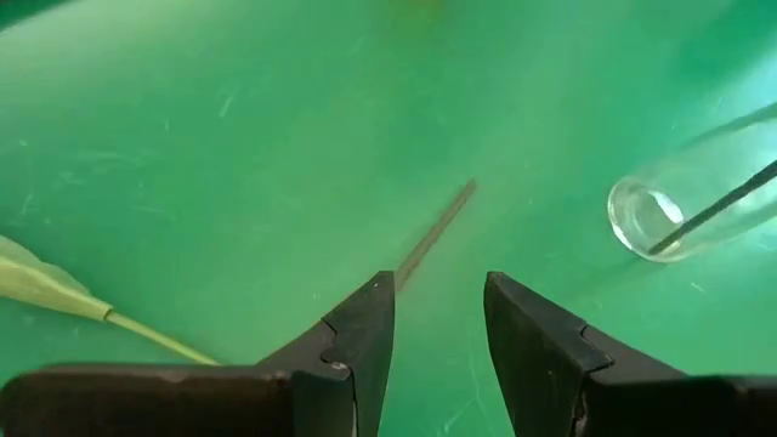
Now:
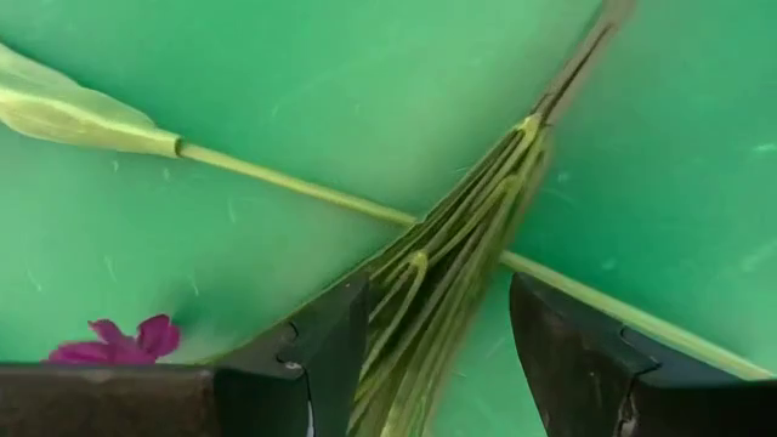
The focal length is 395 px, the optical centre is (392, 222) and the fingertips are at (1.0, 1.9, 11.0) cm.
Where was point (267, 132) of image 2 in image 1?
[176, 314]
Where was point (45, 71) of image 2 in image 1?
[14, 247]
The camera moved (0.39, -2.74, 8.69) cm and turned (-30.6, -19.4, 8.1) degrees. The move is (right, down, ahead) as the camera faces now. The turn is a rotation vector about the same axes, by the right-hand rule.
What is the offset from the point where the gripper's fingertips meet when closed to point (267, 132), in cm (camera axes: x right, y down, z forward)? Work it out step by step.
In image 1: (176, 314)
Lens distortion: small
With the camera's turn undone = (176, 314) rotated by (30.6, 19.4, -8.1) degrees = (327, 116)
Parallax in x = 327 - 267 = 60 px
Pixels from centre = 327 - 392 = -65 px
Depth = (focal length * move right - pixels from centre * move ahead) / parallax = (395 * 0.39 - (-65) * 8.69) / 60 = (154.05 - (-564.85)) / 60 = 718.9 / 60 = 12.0 cm
Right of the camera = (x - centre x) * depth / focal length = (267 - 392) * 12.0 / 395 = -3.8 cm
Down from the camera = (y - centre y) * depth / focal length = (132 - 222) * 12.0 / 395 = -2.7 cm
Offset = (right, down, depth) - fingertips = (-3.8, -2.7, 12.0) - (1.0, 1.9, 11.0) = (-4.8, -4.6, 1.0) cm
Between the fingers? no
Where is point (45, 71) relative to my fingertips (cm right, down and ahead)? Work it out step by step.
In image 1: (14, 247)
Lens distortion: small
With the camera's turn undone = (14, 247) rotated by (30.6, 19.4, -8.1) degrees = (189, 79)
Parallax in x = 189 - 45 = 144 px
Pixels from centre = 189 - 392 = -203 px
Depth = (focal length * move right - pixels from centre * move ahead) / parallax = (395 * 0.39 - (-203) * 8.69) / 144 = (154.05 - (-1764.07)) / 144 = 1918.12 / 144 = 13.3 cm
Right of the camera ~ -11.8 cm
Down from the camera ~ -5.2 cm
Offset = (right, down, depth) - fingertips = (-11.8, -5.2, 13.3) - (1.0, 1.9, 11.0) = (-12.8, -7.1, 2.3) cm
Between the fingers? no
